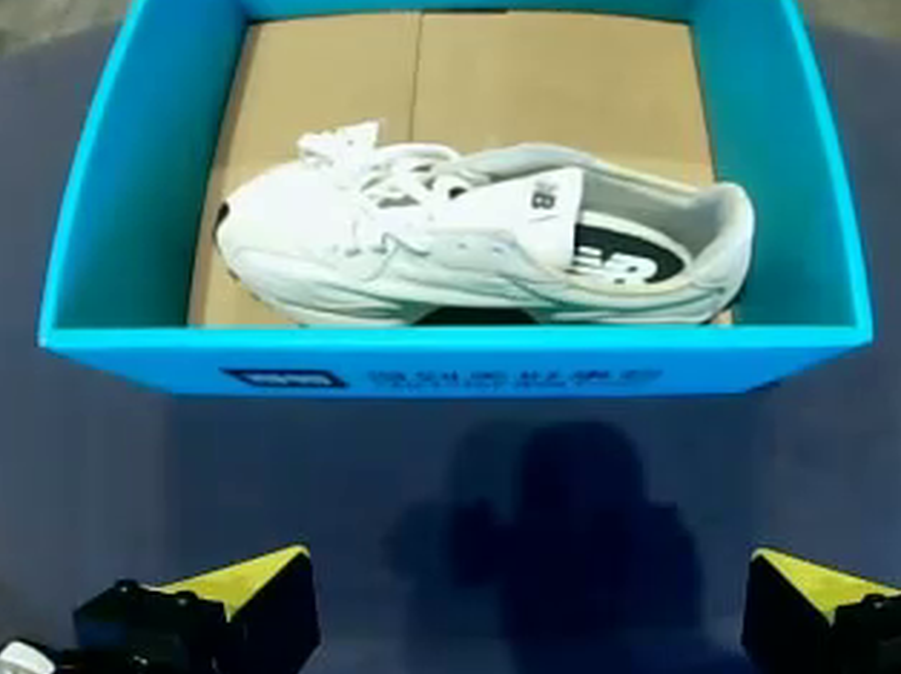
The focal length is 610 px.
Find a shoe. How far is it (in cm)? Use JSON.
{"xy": [357, 236], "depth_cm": 28.0}
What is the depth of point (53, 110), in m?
0.378
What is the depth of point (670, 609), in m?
0.336
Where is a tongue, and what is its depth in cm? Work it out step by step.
Pixel: (535, 207)
Edge pixels: (437, 217), (575, 217)
Apparent size = 575 − 437 = 138 px
Physical size ≈ 6.3 cm
Depth = focal length × physical size / apparent size = 610 × 6.3 / 138 = 27.8 cm
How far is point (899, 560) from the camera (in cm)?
35.2
